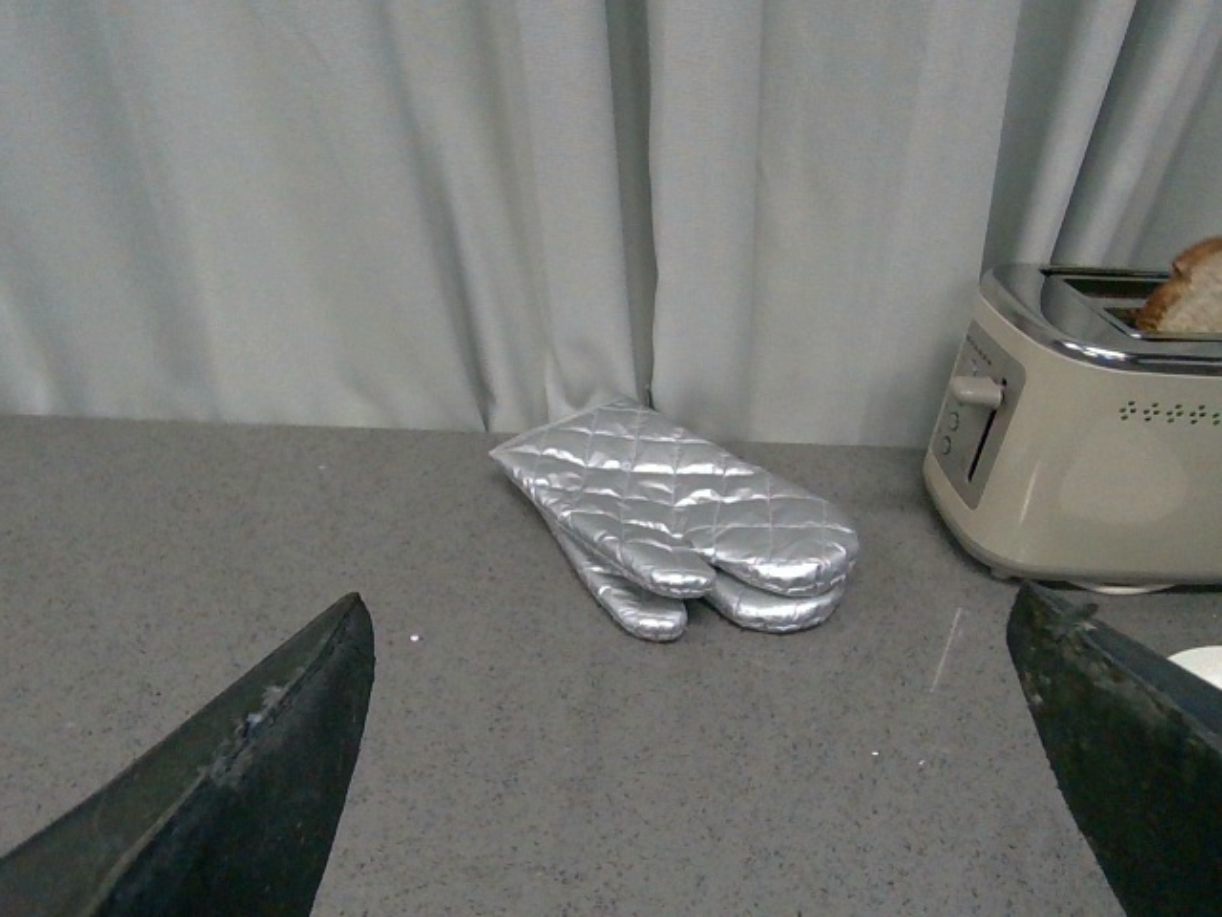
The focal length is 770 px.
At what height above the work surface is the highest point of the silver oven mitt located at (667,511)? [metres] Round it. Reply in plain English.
Its top is 0.05 meters up.
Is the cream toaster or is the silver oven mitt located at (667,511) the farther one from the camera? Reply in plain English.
The silver oven mitt is further away.
